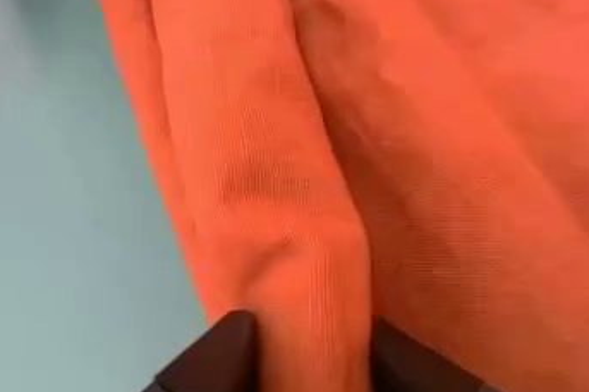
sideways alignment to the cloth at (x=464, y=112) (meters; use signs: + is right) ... +0.04
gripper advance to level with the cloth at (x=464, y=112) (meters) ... 0.04
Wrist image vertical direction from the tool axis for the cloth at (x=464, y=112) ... up
